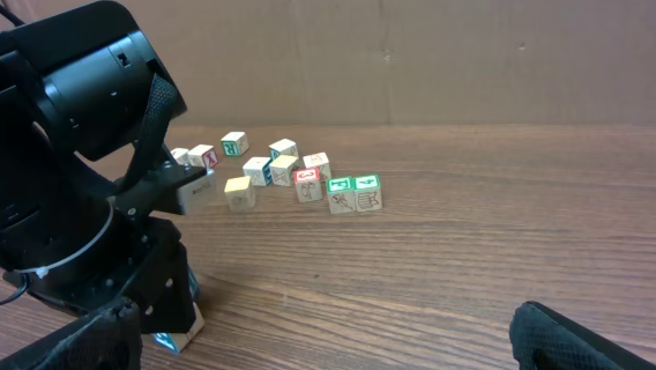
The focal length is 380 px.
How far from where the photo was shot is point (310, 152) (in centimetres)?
59.2

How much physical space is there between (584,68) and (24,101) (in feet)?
1.97

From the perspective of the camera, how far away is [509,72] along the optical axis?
20.98 inches

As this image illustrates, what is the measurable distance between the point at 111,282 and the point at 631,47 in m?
0.62

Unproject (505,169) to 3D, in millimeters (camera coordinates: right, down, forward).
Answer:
(222, -20, 462)

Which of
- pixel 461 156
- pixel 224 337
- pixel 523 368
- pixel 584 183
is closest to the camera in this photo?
pixel 523 368

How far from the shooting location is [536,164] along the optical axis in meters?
0.46

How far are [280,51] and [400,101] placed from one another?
0.22 m

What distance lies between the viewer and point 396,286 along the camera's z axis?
0.33 metres

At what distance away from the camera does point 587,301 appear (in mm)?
285

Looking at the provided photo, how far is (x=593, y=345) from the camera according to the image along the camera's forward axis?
0.224 feet

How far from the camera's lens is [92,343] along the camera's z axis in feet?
0.26

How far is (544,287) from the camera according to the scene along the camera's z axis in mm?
303

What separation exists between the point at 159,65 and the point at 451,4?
457 millimetres

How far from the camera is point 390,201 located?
44.1 cm

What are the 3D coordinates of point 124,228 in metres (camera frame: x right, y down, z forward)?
(-0.130, 0.028, 0.241)

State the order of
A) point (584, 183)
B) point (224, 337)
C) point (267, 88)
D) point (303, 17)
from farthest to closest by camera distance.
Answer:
point (267, 88) > point (303, 17) > point (584, 183) > point (224, 337)

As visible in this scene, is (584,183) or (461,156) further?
(461,156)

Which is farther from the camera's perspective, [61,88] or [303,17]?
[303,17]

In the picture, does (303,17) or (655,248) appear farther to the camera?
(303,17)

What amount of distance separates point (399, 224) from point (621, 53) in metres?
0.38

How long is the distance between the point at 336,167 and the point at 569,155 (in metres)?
0.30

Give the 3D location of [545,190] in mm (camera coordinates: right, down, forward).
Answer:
(245, 6, 414)
